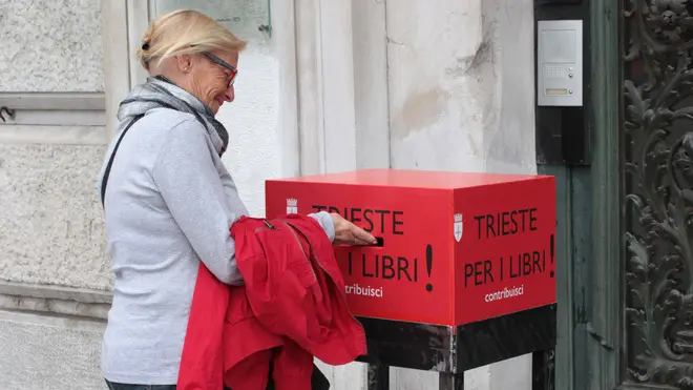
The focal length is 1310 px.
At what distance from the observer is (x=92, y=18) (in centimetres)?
546

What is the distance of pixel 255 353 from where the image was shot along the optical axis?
10.5ft

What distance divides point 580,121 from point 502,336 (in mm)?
1344

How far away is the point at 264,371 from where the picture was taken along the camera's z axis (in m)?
3.24

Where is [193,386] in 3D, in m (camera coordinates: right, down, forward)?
(-0.36, 0.45, 3.08)

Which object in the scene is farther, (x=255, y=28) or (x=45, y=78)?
(x=45, y=78)

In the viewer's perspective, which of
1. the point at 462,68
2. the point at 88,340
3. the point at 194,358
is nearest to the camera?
the point at 194,358

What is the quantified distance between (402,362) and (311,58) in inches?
67.2

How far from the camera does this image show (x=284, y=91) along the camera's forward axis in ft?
15.6

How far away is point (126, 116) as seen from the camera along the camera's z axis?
3148 mm

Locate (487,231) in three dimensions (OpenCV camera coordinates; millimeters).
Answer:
(344, 90, 3182)

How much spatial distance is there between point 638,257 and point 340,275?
156 cm

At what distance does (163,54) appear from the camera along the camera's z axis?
10.3 ft

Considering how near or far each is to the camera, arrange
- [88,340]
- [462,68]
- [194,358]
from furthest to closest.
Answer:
[88,340] → [462,68] → [194,358]

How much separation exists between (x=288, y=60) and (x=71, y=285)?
64.1 inches

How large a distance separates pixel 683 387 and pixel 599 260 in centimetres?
50

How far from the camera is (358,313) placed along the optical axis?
3326mm

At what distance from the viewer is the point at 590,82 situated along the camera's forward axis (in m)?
4.37

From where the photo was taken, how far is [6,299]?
5953 millimetres

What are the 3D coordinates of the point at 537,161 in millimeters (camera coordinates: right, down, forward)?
(658, -116, 4508)

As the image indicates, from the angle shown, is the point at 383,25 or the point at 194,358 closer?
the point at 194,358

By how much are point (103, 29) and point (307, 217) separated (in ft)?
7.87
